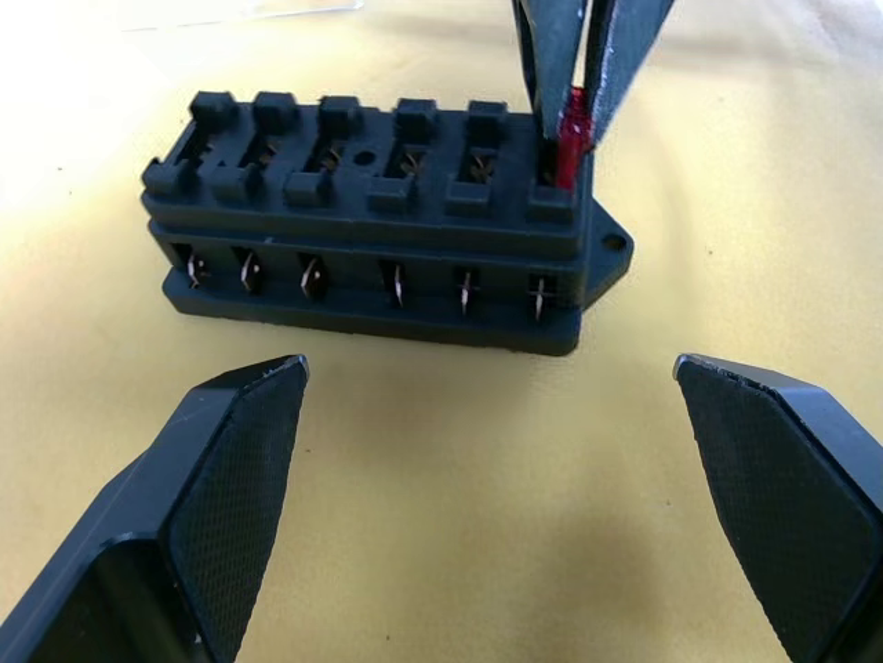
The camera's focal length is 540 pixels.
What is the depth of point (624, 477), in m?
0.111
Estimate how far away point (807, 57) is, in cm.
20.3
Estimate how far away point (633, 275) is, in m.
0.143
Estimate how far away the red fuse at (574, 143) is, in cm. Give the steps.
True size ≈ 1.9 cm
Edges: (571, 189), (578, 87)
Size in pixels = sqrt((578 - 571)^2 + (189 - 87)^2) = 102 px
Distance from the camera = focal length * true size / size in pixels = 540 * 1.9 / 102 = 10.1 cm
